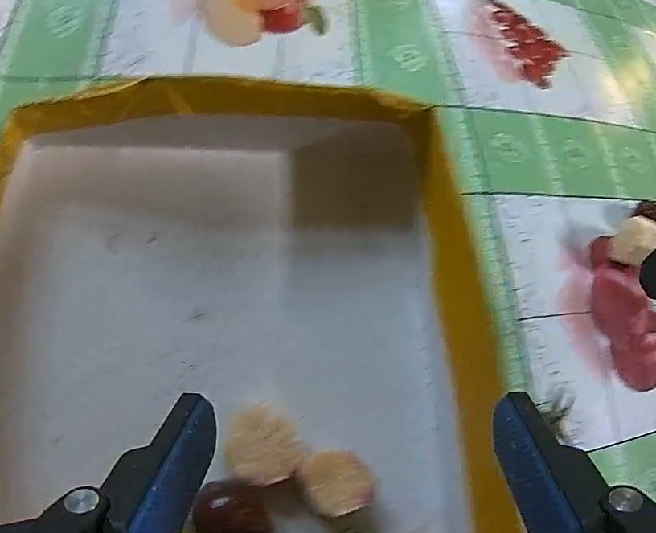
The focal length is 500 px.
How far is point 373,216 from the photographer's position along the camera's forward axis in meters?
0.221

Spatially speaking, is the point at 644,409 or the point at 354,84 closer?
the point at 644,409

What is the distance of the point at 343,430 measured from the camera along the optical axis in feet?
0.605

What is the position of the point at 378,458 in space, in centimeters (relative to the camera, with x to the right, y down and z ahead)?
(1.9, 7.5, 18.2)

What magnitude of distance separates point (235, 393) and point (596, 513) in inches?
5.55

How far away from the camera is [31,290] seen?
7.05 inches

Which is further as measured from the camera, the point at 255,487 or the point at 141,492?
the point at 255,487

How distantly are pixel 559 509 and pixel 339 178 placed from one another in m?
0.178

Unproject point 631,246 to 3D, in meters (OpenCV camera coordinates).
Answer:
(0.159, -0.011, 0.225)

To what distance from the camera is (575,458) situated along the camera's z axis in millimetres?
81

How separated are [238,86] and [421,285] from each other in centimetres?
11.4

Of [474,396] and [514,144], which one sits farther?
[514,144]

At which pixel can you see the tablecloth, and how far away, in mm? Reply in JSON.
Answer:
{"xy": [539, 145], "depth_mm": 264}

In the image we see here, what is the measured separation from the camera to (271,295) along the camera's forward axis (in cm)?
20.0

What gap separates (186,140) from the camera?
0.694 feet

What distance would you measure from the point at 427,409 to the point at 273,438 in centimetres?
6.5

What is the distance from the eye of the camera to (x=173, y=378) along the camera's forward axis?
18.0 cm

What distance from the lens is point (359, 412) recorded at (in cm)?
18.8
